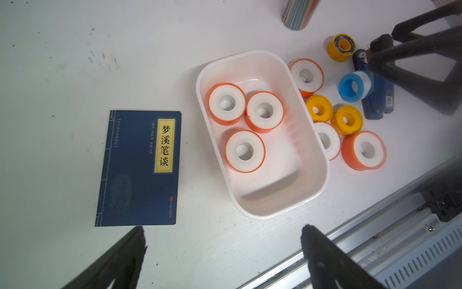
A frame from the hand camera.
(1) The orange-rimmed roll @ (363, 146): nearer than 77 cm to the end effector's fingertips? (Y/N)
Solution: Y
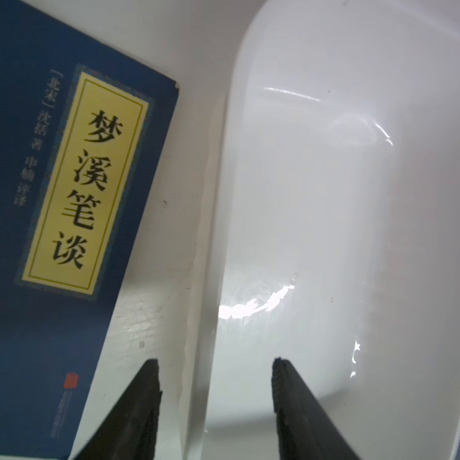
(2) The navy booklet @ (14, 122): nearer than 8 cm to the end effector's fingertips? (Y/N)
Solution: N
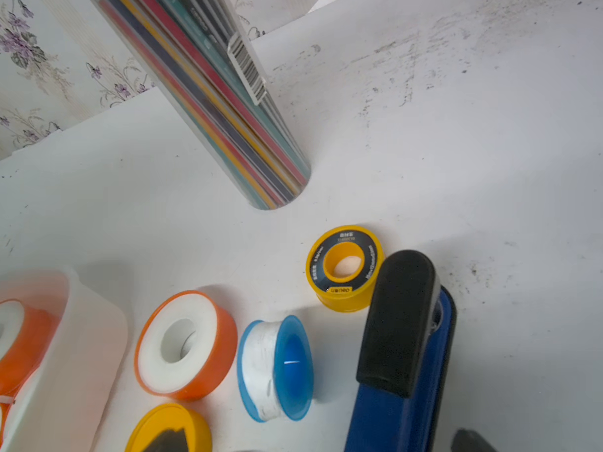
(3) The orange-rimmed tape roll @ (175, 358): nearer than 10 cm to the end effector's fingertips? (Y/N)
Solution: N
